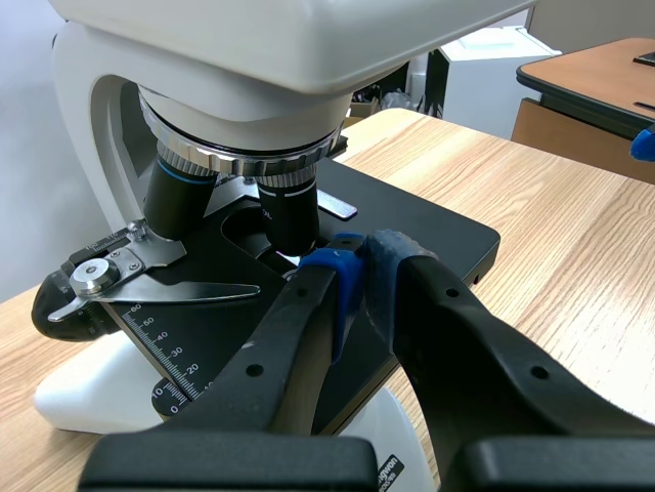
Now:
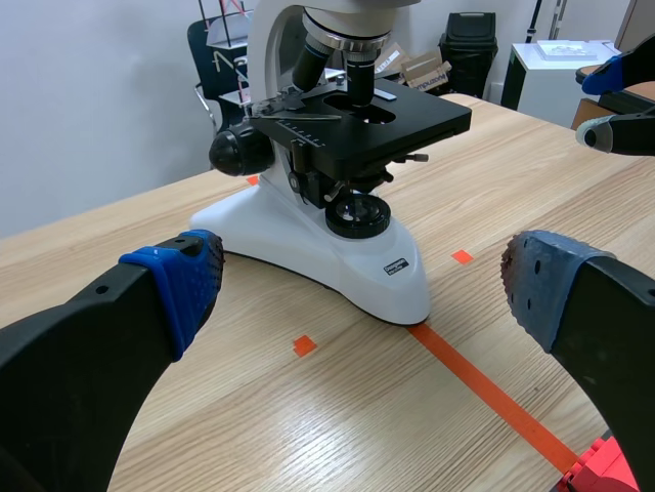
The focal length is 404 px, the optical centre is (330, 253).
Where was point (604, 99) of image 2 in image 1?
[547, 99]
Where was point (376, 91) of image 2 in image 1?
[320, 204]
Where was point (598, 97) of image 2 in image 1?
[539, 96]
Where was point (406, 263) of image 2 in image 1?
[400, 465]
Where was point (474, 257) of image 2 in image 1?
hidden
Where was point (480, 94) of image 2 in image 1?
[403, 87]
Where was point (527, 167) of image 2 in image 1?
[503, 210]
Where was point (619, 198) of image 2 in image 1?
[622, 247]
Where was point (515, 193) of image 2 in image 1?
[499, 254]
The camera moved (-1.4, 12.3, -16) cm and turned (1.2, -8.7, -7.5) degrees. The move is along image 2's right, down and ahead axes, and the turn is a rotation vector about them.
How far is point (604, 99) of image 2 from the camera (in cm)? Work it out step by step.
Match in image 1: (547, 99)
Lens distortion: small
Corrected for the turn = (547, 99) rotated by (-1.2, 8.7, 7.5) degrees = (652, 130)
Parallax in x = 652 - 604 = 48 px
Pixels from centre = 652 - 330 = 322 px
Depth = (focal length × move right - pixels from centre × move ahead) / parallax = (404 × (-1.4) - 322 × (-16)) / 48 = (-565.6 - (-5152)) / 48 = 4586.4 / 48 = 95.5 cm
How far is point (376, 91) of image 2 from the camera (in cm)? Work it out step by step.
Match in image 1: (320, 204)
Lens distortion: small
Corrected for the turn = (320, 204) rotated by (-1.2, 8.7, 7.5) degrees = (387, 215)
Parallax in y = 215 - 91 = 124 px
Pixels from centre = 215 - 253 = -38 px
Depth = (focal length × move down - pixels from centre × move ahead) / parallax = (404 × 12.3 - (-38) × (-16)) / 124 = (4969.2 - 608) / 124 = 4361.2 / 124 = 35.2 cm
